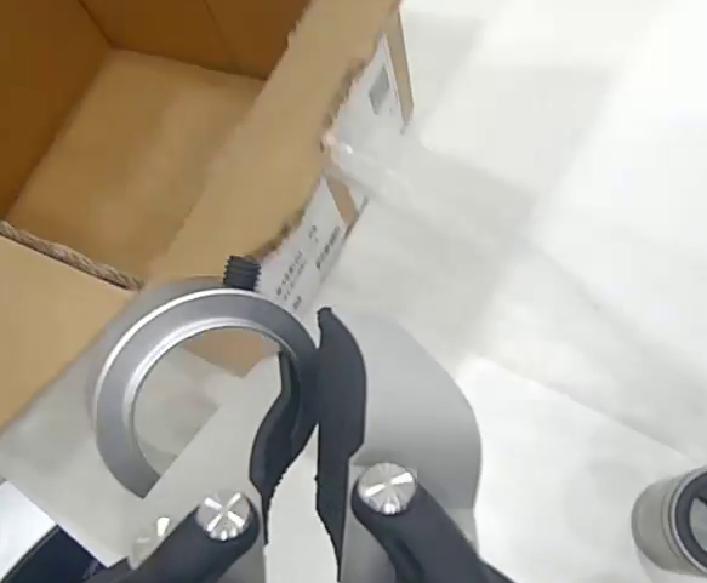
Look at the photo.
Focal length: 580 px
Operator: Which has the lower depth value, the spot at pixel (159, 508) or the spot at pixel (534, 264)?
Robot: spot at pixel (159, 508)
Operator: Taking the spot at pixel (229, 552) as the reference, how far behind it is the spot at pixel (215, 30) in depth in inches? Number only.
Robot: 14.9
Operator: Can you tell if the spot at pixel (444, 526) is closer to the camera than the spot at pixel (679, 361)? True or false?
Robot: true
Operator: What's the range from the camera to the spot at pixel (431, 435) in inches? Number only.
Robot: 3.8
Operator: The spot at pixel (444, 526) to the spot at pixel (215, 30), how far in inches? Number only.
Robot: 17.9
